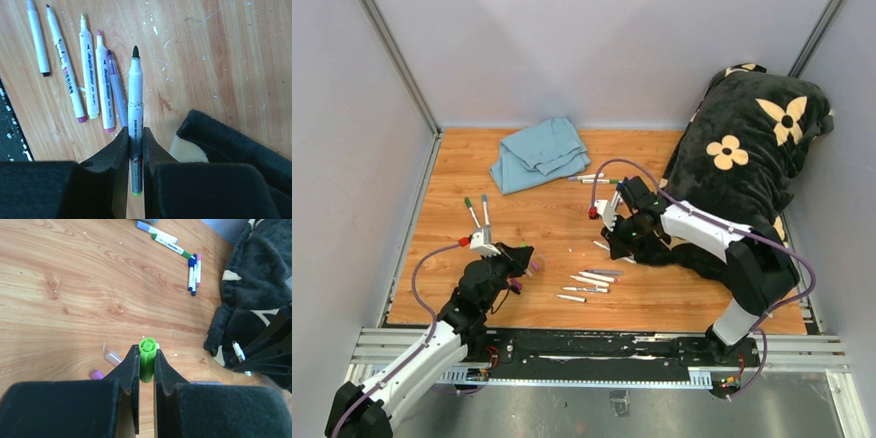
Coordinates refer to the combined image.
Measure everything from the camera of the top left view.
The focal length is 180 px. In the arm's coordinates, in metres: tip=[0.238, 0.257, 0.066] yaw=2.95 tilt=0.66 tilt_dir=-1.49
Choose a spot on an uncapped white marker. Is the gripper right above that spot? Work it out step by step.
Uncapped white marker: pixel (135, 86)
Spot straight below the gripper: (148, 115)
Offset right in the image ≈ 0.009 m (measured in the arm's xy plane; from this camera angle, the point appears left of the landing spot)
Offset up in the image ≈ 0.042 m
Image right, in the arm's axes = (cos(yaw), sin(yaw)) = (cos(2.95), sin(2.95)) = (-0.982, 0.190)
Image up, in the arm's axes = (-sin(yaw), cos(yaw)) = (-0.190, -0.982)
Move = offset right * image right + offset up * image up = 0.009 * (-0.982, 0.190) + 0.042 * (-0.190, -0.982) = (-0.017, -0.040) m
Goal = tip + move = (0.238, 0.257) + (-0.017, -0.040) = (0.221, 0.217) m
Distance to move = sqrt((-0.017)^2 + (-0.040)^2) = 0.043 m
Lined up (within 0.02 m)? 0.043 >= 0.02, so no
